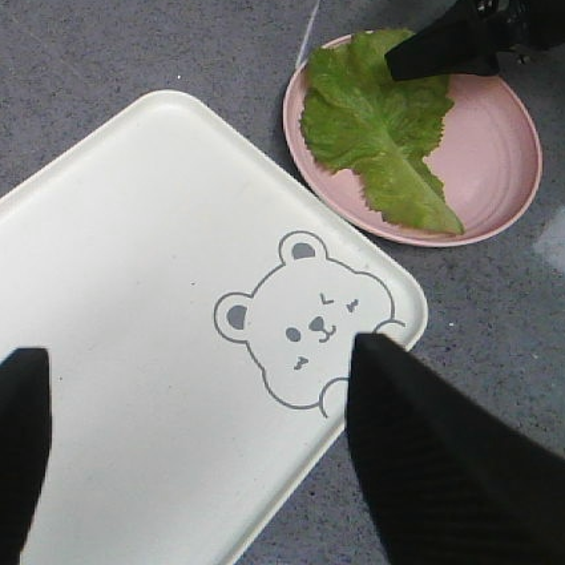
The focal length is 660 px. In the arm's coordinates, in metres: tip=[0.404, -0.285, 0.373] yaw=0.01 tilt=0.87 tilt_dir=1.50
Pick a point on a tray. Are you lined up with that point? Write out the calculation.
Tray: at (194, 295)
Spot straight below the gripper: (136, 507)
Error right in the picture ~ 0.034 m
Error up in the picture ~ 0.130 m
Picture right, in the arm's axes = (cos(yaw), sin(yaw)) = (cos(0.01), sin(0.01)) = (1.000, 0.010)
Picture up, in the arm's axes = (-sin(yaw), cos(yaw)) = (-0.010, 1.000)
Move = error right * picture right + error up * picture up = 0.034 * (1.000, 0.010) + 0.130 * (-0.010, 1.000) = (0.033, 0.130) m
New position = tip + move = (0.404, -0.285) + (0.033, 0.130) = (0.437, -0.155) m
Distance to move = sqrt(0.033**2 + 0.130**2) = 0.134 m
Lined up (within 0.02 m)? 0.134 >= 0.02, so no
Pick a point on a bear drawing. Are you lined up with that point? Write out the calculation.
Bear drawing: at (298, 322)
Spot straight below the gripper: (136, 507)
Error right in the picture ~ 0.104 m
Error up in the picture ~ 0.114 m
Picture right, in the arm's axes = (cos(yaw), sin(yaw)) = (cos(0.01), sin(0.01)) = (1.000, 0.010)
Picture up, in the arm's axes = (-sin(yaw), cos(yaw)) = (-0.010, 1.000)
Move = error right * picture right + error up * picture up = 0.104 * (1.000, 0.010) + 0.114 * (-0.010, 1.000) = (0.103, 0.115) m
New position = tip + move = (0.404, -0.285) + (0.103, 0.115) = (0.507, -0.170) m
Distance to move = sqrt(0.103**2 + 0.115**2) = 0.154 m
Lined up (within 0.02 m)? 0.154 >= 0.02, so no
